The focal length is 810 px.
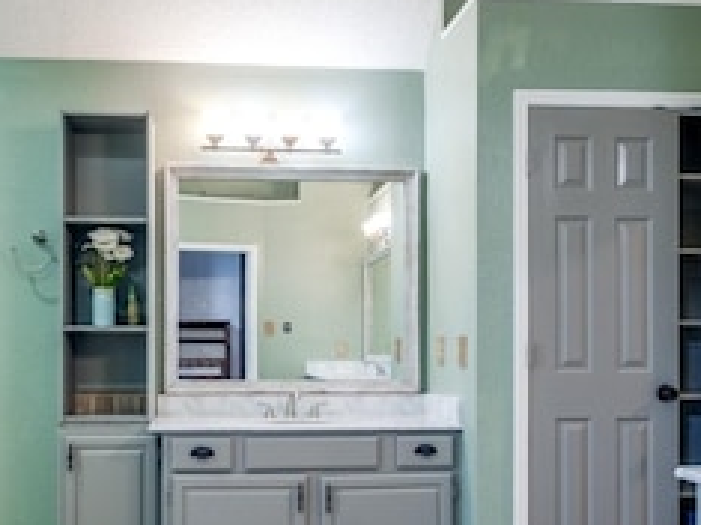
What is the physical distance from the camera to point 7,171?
3751 millimetres

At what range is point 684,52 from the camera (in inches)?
137

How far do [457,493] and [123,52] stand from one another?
2.50m

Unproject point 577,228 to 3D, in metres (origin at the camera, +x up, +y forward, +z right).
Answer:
(0.12, 3.35, 0.88)

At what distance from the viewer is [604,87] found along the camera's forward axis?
11.2ft

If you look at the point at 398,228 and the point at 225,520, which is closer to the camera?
the point at 225,520

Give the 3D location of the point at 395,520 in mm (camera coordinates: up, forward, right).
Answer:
(-1085, 3334, 173)

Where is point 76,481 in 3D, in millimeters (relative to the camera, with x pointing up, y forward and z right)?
(-955, 3355, -1198)

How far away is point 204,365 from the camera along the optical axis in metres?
3.76

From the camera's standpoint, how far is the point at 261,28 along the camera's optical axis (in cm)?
379

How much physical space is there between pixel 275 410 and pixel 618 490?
4.96 feet

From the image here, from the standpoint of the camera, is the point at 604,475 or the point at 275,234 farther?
the point at 275,234

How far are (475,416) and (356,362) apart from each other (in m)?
0.78

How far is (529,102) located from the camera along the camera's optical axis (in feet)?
11.0

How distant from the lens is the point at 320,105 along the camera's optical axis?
3988 mm

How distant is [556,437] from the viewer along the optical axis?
327 cm

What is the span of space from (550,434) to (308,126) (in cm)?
179

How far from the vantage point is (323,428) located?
335 centimetres

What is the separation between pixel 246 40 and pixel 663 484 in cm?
263

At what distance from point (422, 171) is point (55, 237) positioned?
176 centimetres
